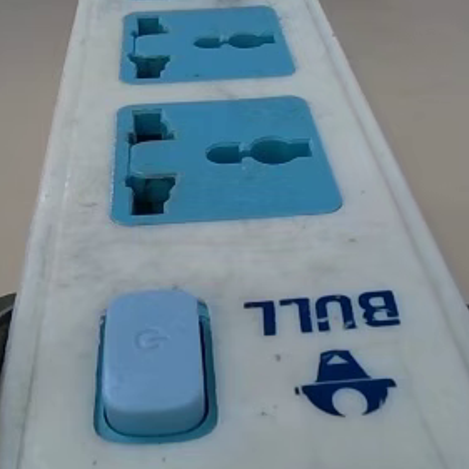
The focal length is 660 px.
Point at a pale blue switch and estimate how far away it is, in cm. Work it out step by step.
Location: (154, 354)
Edge pixels: (148, 291), (155, 436)
Size in the image = sqrt((155 - 148)**2 + (436 - 291)**2) = 145 px
Physical size ~ 1.6 cm
Depth = focal length * physical size / size in the image = 660 * 1.6 / 145 = 7.3 cm
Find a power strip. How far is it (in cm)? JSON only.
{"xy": [254, 404], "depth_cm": 6.8}
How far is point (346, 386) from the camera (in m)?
0.07
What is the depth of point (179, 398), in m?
0.07
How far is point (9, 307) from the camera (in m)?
0.08
